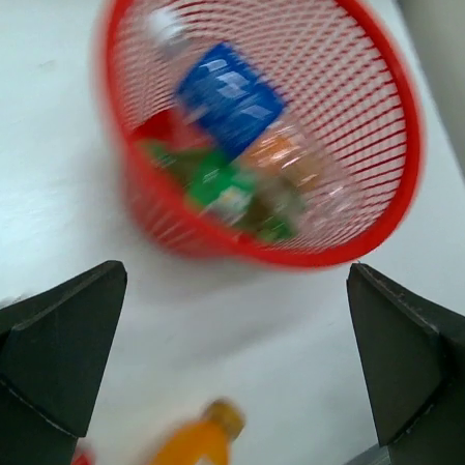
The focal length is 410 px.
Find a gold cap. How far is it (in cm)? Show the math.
Position in the image: (223, 412)
Endpoints: (210, 404), (241, 428)
Apparent size = √((241 − 210)² + (428 − 404)²) = 39 px
True size ≈ 3.8 cm
Distance = focal length × true size ÷ apparent size = 410 × 3.8 ÷ 39 = 39.9 cm
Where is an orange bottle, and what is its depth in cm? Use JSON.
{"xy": [198, 446], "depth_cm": 35.7}
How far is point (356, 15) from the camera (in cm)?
33.2
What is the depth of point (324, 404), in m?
0.48
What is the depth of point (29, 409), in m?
0.09
